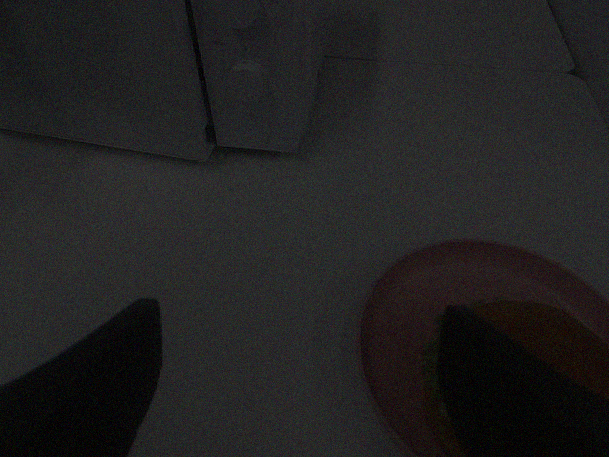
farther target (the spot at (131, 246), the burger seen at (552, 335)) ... The spot at (131, 246)
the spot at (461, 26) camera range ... 0.729 meters
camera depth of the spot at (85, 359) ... 0.084 meters
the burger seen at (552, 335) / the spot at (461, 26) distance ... 0.582 meters
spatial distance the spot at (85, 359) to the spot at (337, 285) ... 0.334 meters
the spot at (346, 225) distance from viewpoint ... 0.457 meters
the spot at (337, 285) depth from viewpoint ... 0.409 meters
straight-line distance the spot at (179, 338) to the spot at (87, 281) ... 0.105 meters
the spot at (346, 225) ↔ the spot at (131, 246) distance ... 0.203 meters
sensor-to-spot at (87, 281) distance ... 0.416 meters
